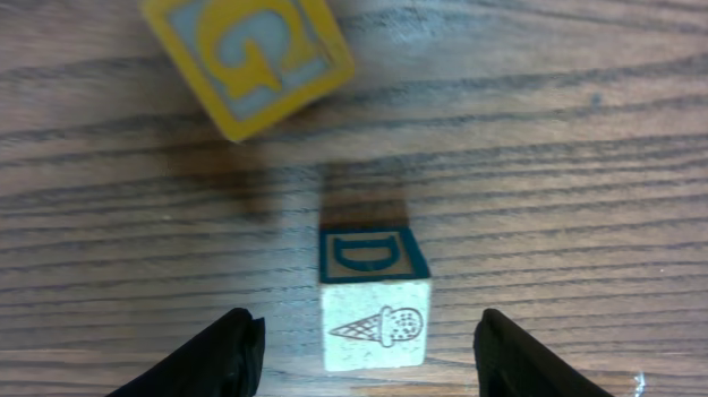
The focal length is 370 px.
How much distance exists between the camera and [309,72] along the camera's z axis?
0.234ft

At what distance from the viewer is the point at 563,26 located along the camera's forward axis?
10.0 cm

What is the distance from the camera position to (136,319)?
126 mm

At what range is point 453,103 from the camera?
0.106 meters

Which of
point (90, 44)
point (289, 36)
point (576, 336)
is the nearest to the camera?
point (289, 36)

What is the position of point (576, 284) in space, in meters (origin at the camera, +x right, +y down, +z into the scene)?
(0.083, 0.032, 0.136)

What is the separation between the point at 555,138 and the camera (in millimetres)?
113

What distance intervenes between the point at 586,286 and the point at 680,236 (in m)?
0.037

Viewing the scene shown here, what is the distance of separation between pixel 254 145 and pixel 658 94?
122 millimetres

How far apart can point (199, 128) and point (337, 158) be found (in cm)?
3.9

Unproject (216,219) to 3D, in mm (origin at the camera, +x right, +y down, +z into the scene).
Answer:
(-42, 7, 114)

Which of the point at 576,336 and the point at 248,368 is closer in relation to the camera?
the point at 248,368

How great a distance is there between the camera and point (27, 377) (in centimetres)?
13.2

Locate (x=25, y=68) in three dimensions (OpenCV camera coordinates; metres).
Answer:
(-0.084, -0.033, 0.094)

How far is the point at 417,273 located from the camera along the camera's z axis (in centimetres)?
9.5

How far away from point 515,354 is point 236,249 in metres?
0.085

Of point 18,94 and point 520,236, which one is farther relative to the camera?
point 520,236

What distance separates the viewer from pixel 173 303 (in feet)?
0.410

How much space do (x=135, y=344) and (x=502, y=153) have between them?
0.464ft

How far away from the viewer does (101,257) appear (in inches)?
4.57

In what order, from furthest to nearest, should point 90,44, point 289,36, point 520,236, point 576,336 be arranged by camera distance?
point 576,336 → point 520,236 → point 90,44 → point 289,36

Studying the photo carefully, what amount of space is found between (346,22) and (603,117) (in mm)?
82

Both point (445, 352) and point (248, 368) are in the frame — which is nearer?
point (248, 368)
